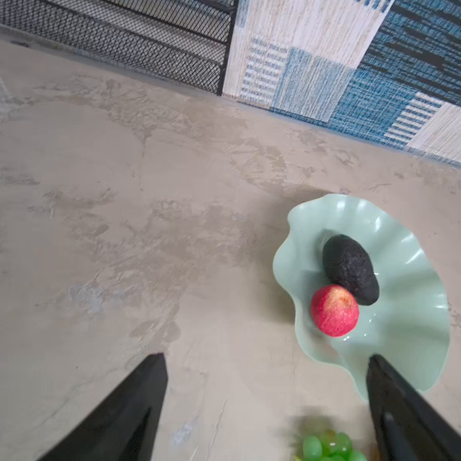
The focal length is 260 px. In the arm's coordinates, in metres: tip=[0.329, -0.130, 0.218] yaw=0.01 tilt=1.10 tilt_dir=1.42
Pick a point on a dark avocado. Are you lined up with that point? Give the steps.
Dark avocado: pixel (346, 260)
Spot straight below the gripper: (199, 401)
Offset right in the picture ≈ 0.151 m
Offset up in the picture ≈ 0.133 m
Picture right, in the arm's axes = (cos(yaw), sin(yaw)) = (cos(0.01), sin(0.01)) = (1.000, 0.010)
Picture up, in the arm's axes = (-sin(yaw), cos(yaw)) = (-0.010, 1.000)
Move = offset right × picture right + offset up × picture up = 0.151 × (1.000, 0.010) + 0.133 × (-0.010, 1.000) = (0.150, 0.135) m
Target = tip + move = (0.329, -0.130) + (0.150, 0.135) = (0.479, 0.005) m
Length of the move = √(0.150² + 0.135²) = 0.202 m
Lined up (within 0.02 m)? 0.202 ≥ 0.02, so no
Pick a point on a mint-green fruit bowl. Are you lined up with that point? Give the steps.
Mint-green fruit bowl: pixel (402, 330)
Spot straight below the gripper: (199, 401)
Offset right in the picture ≈ 0.242 m
Offset up in the picture ≈ 0.070 m
Picture right, in the arm's axes = (cos(yaw), sin(yaw)) = (cos(0.01), sin(0.01)) = (1.000, 0.010)
Picture up, in the arm's axes = (-sin(yaw), cos(yaw)) = (-0.010, 1.000)
Move = offset right × picture right + offset up × picture up = 0.242 × (1.000, 0.010) + 0.070 × (-0.010, 1.000) = (0.241, 0.072) m
Target = tip + move = (0.329, -0.130) + (0.241, 0.072) = (0.570, -0.058) m
Length of the move = √(0.241² + 0.072²) = 0.252 m
Lined up (within 0.02 m)? 0.252 ≥ 0.02, so no
